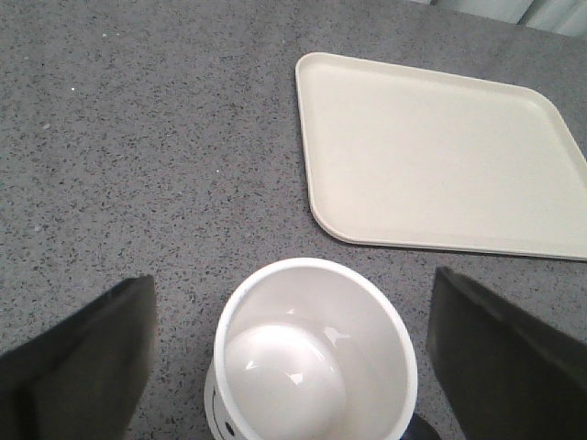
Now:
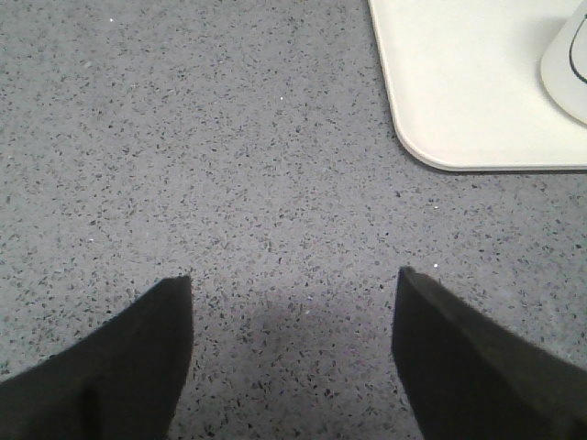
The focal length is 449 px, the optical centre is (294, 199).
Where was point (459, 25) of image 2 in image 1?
[369, 124]
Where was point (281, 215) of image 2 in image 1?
[206, 272]
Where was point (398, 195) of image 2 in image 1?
hidden
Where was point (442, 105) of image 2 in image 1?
[350, 189]
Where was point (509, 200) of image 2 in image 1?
[395, 271]
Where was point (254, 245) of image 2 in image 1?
[180, 296]
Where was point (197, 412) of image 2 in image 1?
out of view
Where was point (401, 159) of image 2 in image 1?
[313, 231]
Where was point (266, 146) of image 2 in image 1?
[200, 210]
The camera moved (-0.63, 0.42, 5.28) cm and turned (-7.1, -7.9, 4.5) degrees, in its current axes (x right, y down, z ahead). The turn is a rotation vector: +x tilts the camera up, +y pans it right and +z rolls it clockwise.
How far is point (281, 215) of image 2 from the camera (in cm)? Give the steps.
Same point in image 1: (206, 272)
Lens distortion: small
Without the rotation = (206, 272) rotated by (7.1, 7.9, -4.5) degrees = (273, 219)
Disparity in x = 273 - 281 = -8 px, too small to triangulate
Estimated depth ≈ 25.7 cm
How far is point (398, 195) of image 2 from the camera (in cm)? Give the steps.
Same point in image 1: hidden, so can't triangulate
Estimated depth ≈ 27.1 cm
